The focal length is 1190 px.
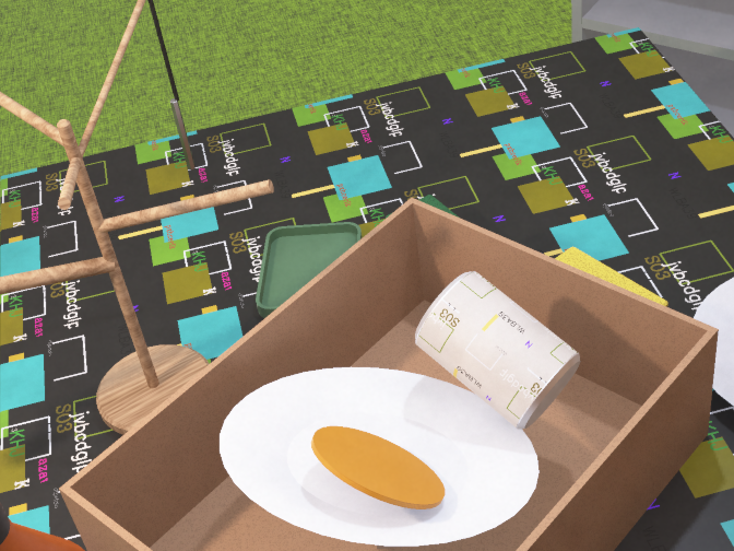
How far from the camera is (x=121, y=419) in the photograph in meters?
1.04

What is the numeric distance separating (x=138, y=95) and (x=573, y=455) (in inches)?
79.18

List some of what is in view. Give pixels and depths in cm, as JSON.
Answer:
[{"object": "coaster", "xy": [378, 467], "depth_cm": 82.9}, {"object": "can", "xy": [496, 349], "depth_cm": 88.0}, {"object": "plate", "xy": [397, 413], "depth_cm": 94.0}]

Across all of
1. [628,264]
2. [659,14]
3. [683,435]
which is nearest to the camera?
[683,435]

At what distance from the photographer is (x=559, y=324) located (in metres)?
1.01

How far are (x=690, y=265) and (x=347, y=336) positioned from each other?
33.7 centimetres

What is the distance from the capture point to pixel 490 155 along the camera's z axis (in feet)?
4.24

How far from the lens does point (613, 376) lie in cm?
100.0

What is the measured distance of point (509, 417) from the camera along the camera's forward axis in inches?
35.03

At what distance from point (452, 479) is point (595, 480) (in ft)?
0.35

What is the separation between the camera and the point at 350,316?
1.04 m

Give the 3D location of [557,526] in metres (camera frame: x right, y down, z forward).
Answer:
(0.127, 0.167, 0.790)

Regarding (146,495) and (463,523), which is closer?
(463,523)

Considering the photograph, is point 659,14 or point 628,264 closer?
point 628,264

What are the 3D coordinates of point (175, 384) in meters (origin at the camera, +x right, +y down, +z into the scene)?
(-0.173, 0.098, 1.068)

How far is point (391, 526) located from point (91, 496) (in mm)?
233

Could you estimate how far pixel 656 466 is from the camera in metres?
0.90

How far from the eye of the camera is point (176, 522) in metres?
0.96
